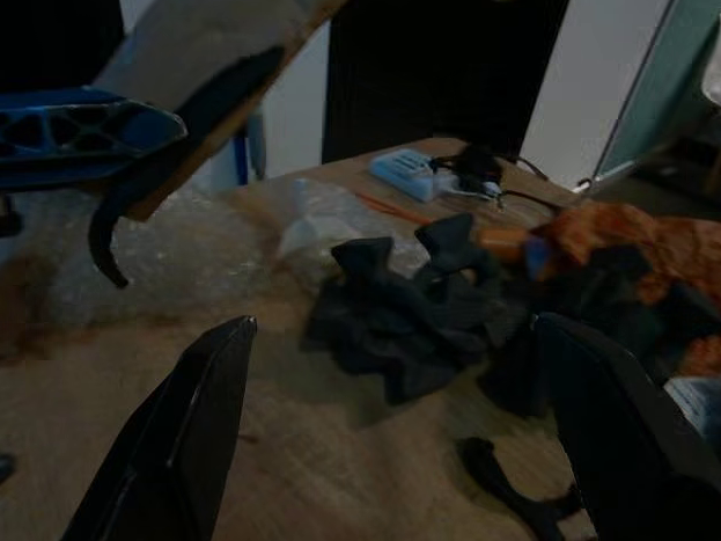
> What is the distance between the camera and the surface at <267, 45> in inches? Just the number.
6.3
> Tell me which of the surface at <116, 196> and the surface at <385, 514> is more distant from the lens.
surface at <385, 514>
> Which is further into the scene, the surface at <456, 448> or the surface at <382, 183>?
surface at <382, 183>
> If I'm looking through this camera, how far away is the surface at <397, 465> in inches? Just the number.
9.6
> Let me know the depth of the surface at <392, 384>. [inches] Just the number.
10.6
